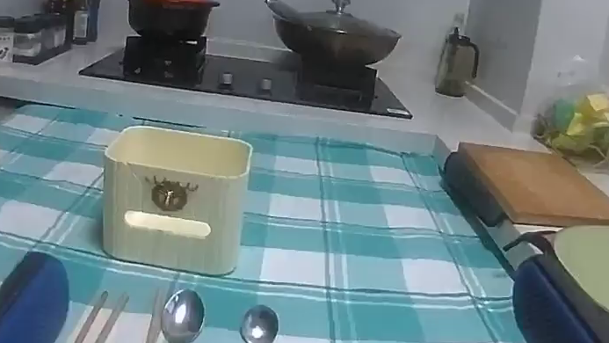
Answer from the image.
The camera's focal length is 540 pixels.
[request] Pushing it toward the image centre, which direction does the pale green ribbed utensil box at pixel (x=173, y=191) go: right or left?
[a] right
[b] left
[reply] [a]
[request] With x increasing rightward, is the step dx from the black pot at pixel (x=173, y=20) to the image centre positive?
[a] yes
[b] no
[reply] [a]
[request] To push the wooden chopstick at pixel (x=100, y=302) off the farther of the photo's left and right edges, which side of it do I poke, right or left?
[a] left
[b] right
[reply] [a]
